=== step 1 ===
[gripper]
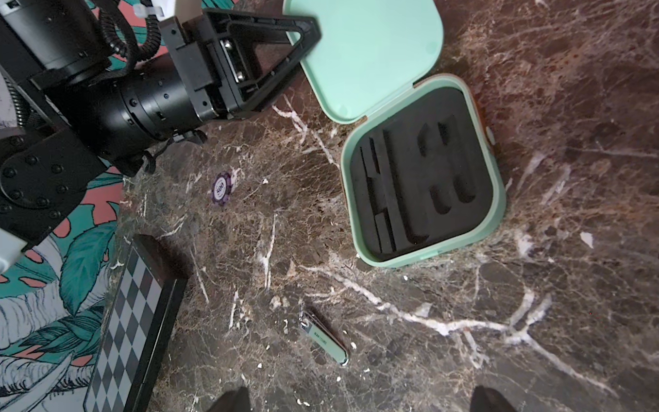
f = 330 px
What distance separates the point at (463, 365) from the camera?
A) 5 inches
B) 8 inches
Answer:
B) 8 inches
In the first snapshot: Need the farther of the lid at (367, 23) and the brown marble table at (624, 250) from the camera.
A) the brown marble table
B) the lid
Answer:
B) the lid
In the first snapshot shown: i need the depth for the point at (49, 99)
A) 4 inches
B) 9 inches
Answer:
B) 9 inches
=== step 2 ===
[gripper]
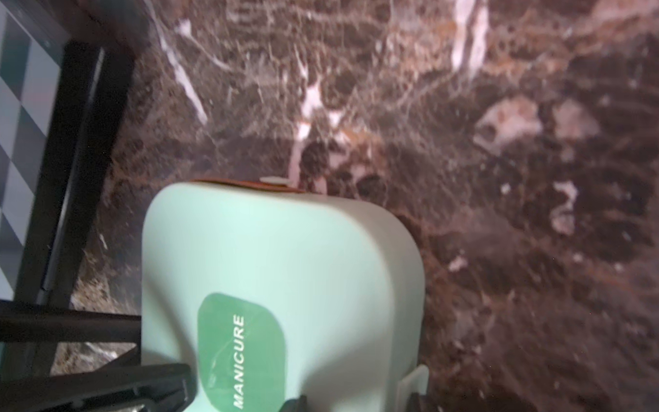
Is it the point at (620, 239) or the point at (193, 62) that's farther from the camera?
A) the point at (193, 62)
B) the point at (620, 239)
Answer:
A) the point at (193, 62)
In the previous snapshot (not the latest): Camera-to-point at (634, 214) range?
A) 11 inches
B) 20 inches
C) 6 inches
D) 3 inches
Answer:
C) 6 inches
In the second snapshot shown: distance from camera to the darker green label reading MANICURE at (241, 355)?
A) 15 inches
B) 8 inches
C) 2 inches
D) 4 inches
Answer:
D) 4 inches
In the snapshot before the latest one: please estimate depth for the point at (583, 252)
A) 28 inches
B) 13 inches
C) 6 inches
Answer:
C) 6 inches
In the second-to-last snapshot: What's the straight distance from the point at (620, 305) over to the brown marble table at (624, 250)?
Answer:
1 inch
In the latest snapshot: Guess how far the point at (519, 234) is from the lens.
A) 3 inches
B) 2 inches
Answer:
A) 3 inches
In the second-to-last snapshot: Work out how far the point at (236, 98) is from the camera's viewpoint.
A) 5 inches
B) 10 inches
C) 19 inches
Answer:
B) 10 inches
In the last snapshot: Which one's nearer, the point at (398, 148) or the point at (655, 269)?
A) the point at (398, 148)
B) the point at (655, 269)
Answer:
B) the point at (655, 269)
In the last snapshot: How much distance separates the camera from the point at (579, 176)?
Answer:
3 inches
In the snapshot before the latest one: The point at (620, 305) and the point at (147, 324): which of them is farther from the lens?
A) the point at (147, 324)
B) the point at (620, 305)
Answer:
A) the point at (147, 324)
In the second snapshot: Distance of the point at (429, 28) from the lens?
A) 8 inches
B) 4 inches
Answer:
B) 4 inches
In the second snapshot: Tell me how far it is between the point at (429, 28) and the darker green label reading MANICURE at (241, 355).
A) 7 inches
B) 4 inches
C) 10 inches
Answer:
B) 4 inches
